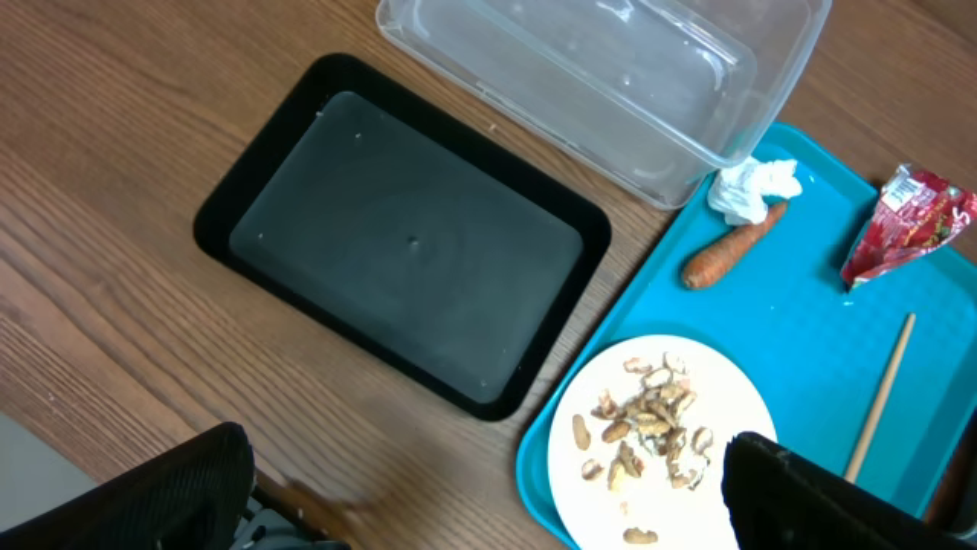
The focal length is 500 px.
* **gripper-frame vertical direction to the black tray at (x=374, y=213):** down
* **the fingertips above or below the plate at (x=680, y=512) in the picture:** above
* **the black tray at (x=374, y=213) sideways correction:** 0.092 m to the left
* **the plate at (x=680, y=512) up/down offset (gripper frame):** 0.261 m down
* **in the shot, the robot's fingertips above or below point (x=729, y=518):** above
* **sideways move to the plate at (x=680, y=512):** 0.149 m to the right
